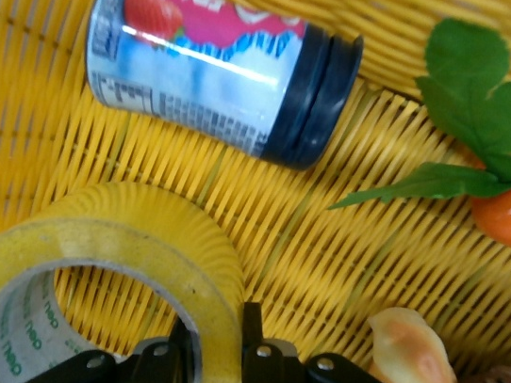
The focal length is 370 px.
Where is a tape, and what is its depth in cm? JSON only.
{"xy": [133, 238], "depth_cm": 11.7}
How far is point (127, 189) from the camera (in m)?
0.151
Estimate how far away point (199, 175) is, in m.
0.165
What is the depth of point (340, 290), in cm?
17.5
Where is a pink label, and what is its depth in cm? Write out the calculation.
Location: (218, 70)
Edge pixels: (90, 22), (286, 91)
Span in the image = √((286 - 90)² + (91 - 22)²) = 208 px
Actual span ≈ 5.8 cm
Distance from the camera = focal length × actual span / span in the image = 370 × 5.8 / 208 = 10.3 cm
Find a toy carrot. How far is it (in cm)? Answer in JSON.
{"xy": [509, 214], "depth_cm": 12.5}
